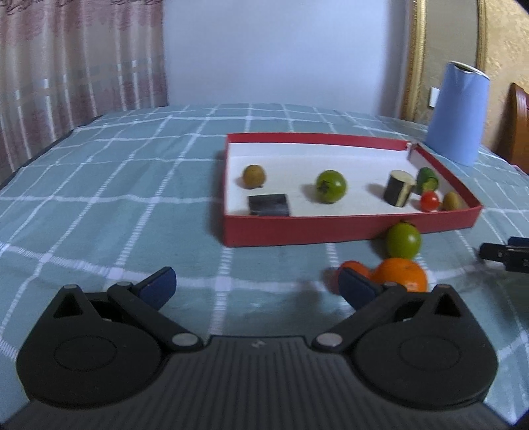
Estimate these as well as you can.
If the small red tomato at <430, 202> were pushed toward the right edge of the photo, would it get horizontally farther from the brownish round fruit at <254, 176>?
yes
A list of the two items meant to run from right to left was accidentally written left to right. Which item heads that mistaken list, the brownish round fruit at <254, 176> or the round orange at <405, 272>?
the brownish round fruit
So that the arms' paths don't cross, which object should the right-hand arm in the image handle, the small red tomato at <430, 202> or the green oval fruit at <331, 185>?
the small red tomato
